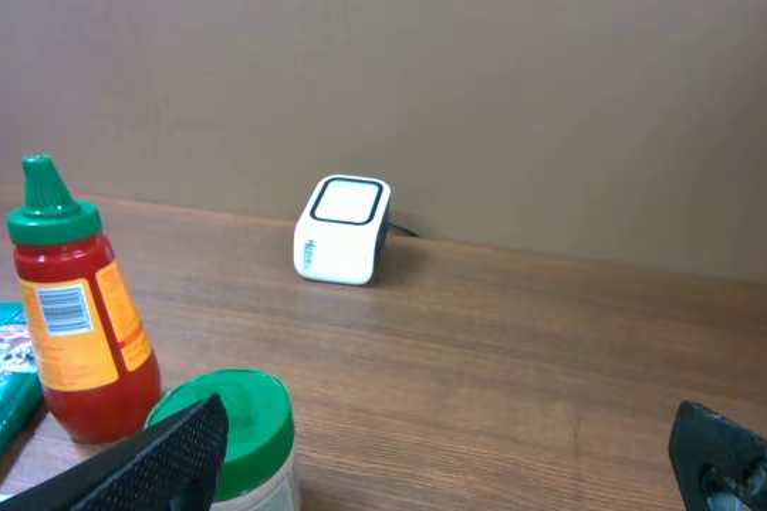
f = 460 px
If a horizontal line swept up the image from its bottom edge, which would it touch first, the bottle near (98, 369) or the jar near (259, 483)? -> the jar
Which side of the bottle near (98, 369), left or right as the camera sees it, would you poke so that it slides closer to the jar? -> left
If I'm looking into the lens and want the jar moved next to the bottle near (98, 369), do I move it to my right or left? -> right
